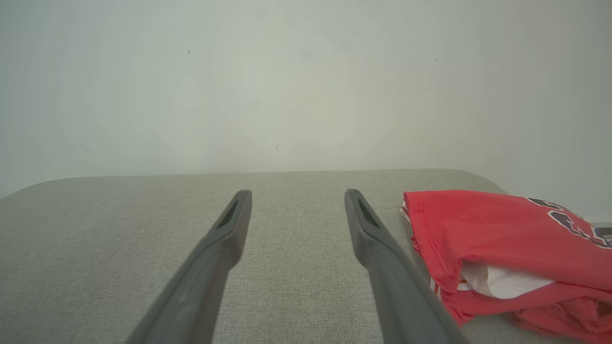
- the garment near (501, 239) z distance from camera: 22.0cm
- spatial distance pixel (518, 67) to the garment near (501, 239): 51.1cm
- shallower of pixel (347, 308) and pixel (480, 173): Pixel (347, 308)
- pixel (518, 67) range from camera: 51.3cm
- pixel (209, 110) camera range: 58.7cm
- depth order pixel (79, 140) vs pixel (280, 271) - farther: Pixel (79, 140)
